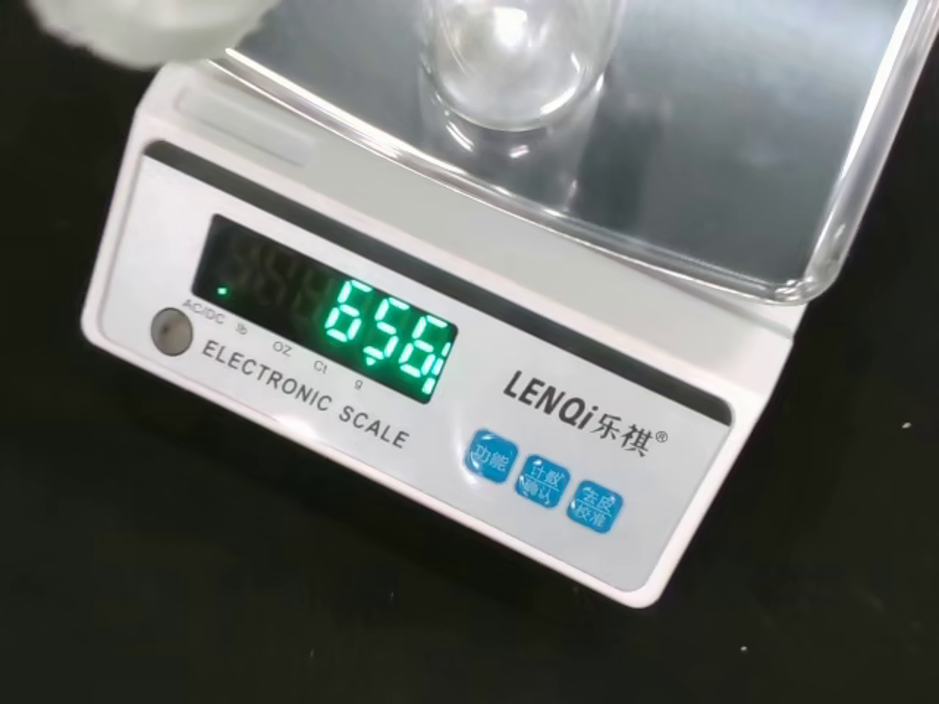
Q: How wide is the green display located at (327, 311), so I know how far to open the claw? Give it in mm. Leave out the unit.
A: 25
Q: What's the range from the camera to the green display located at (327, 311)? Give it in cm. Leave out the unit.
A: 25.5
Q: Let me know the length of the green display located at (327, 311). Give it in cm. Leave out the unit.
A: 7.6
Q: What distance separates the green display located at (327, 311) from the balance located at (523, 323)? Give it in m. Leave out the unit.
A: 0.056
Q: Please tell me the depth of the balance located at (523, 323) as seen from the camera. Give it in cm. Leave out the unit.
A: 24.4
